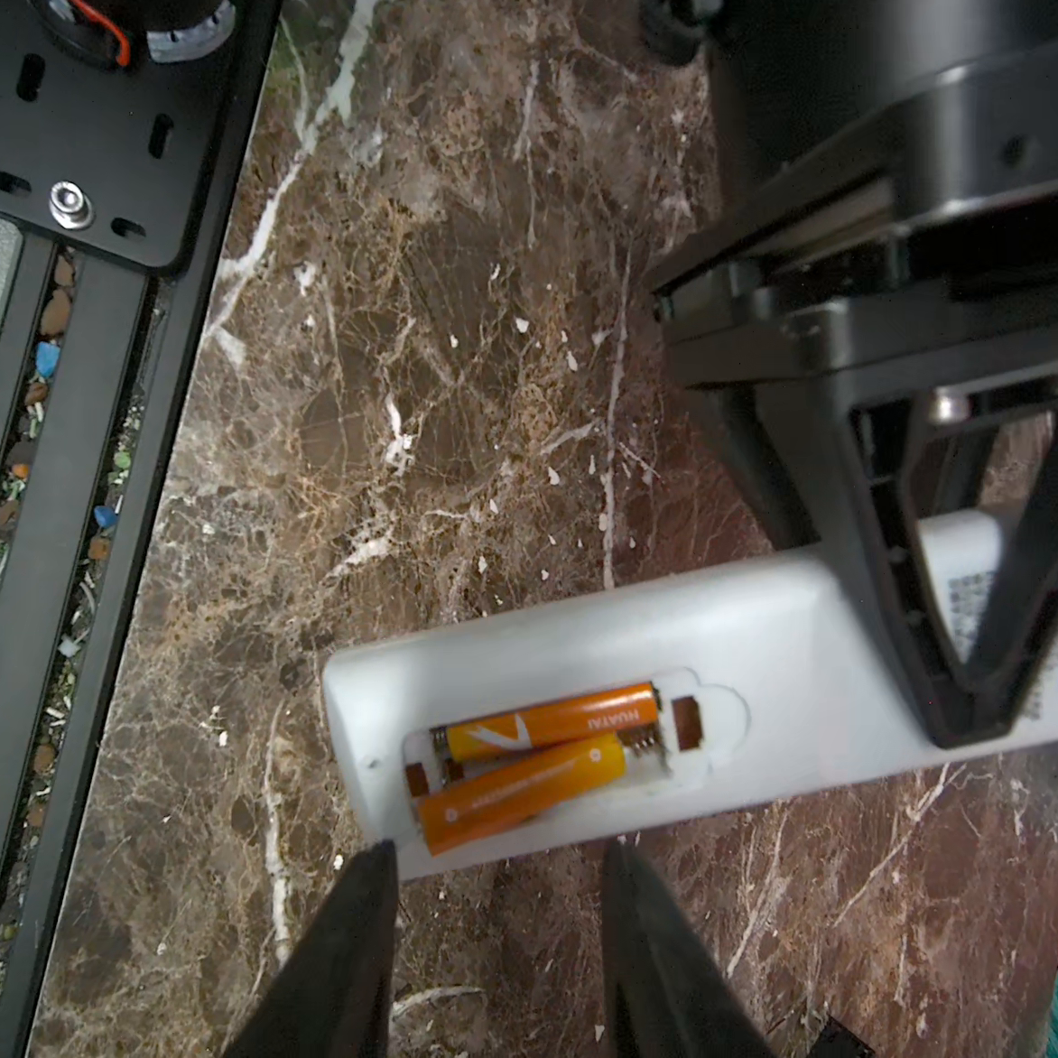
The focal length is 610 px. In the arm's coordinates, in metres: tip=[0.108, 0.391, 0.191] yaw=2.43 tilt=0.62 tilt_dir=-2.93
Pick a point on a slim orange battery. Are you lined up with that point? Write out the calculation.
Slim orange battery: pixel (545, 725)
Spot straight below the gripper: (432, 815)
Offset right in the image ≈ 0.022 m
Offset up in the image ≈ 0.015 m
Image right, in the arm's axes = (cos(yaw), sin(yaw)) = (cos(2.43), sin(2.43)) = (-0.757, 0.653)
Image up, in the arm's axes = (-sin(yaw), cos(yaw)) = (-0.653, -0.757)
Move = offset right · image right + offset up · image up = 0.022 · (-0.757, 0.653) + 0.015 · (-0.653, -0.757) = (-0.026, 0.003) m
Goal = tip + move = (0.108, 0.391) + (-0.026, 0.003) = (0.082, 0.394) m
Distance to move = √((-0.026)² + 0.003²) = 0.026 m
Lined up (within 0.02 m)? 0.026 ≥ 0.02, so no
